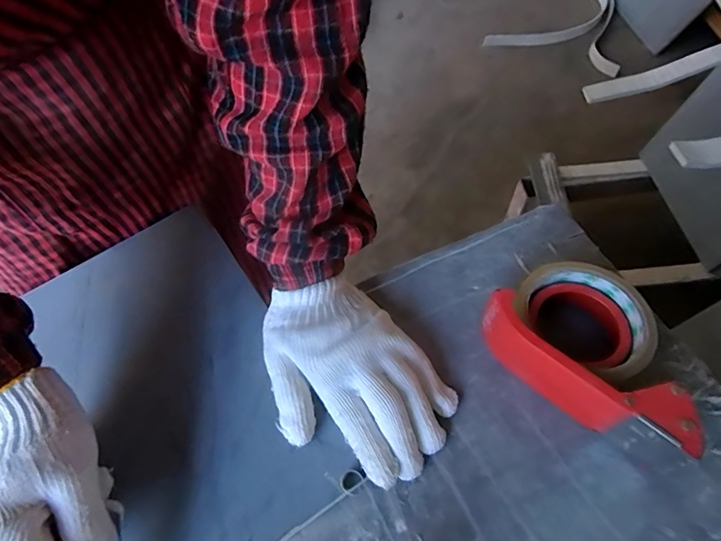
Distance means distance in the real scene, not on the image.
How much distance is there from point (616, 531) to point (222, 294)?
33.4 cm

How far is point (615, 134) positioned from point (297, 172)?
1.279 metres

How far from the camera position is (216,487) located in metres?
0.319

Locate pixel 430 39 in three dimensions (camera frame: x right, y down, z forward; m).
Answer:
(0.231, -0.766, 1.549)

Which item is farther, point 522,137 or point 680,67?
point 522,137

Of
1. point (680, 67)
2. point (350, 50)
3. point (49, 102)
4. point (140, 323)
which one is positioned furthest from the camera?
point (680, 67)

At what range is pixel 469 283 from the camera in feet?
1.334

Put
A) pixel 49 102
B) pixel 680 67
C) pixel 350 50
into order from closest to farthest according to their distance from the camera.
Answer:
pixel 350 50, pixel 49 102, pixel 680 67

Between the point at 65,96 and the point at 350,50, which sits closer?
the point at 350,50

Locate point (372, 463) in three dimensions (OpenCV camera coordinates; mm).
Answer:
(7, 130, 313)

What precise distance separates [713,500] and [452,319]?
0.202 m

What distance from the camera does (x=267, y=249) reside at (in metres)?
0.320

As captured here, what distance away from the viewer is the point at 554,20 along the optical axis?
152.3cm

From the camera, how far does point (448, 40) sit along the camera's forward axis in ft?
5.051

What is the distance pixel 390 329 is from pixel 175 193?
273 millimetres

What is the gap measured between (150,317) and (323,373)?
6.77 inches

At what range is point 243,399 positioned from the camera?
0.353 metres

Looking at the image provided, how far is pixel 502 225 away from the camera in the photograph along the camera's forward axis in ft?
1.422

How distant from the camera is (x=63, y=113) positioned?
1.033ft

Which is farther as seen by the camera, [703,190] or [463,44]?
[463,44]

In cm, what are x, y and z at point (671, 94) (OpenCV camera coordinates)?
(79.5, -45.2, 124.2)

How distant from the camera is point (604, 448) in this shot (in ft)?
1.102

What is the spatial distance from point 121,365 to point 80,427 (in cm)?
8.9
